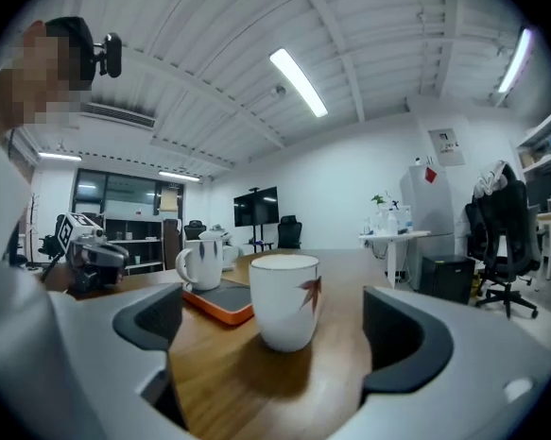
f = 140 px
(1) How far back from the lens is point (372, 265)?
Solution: 394mm
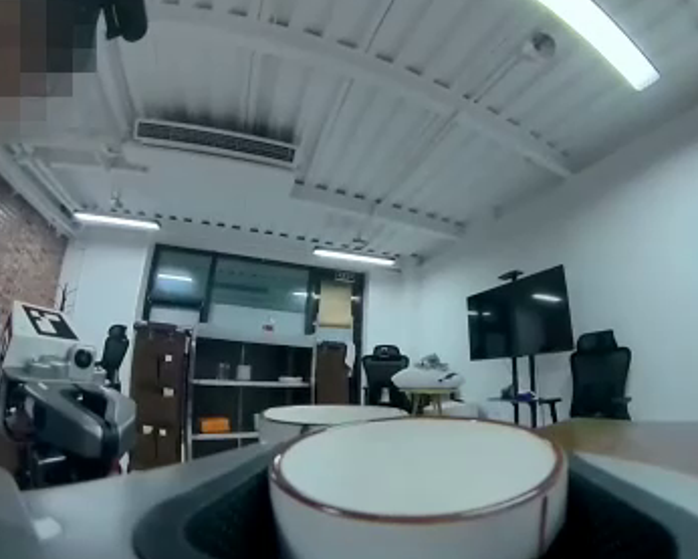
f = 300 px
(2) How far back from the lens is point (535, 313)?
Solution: 2210mm
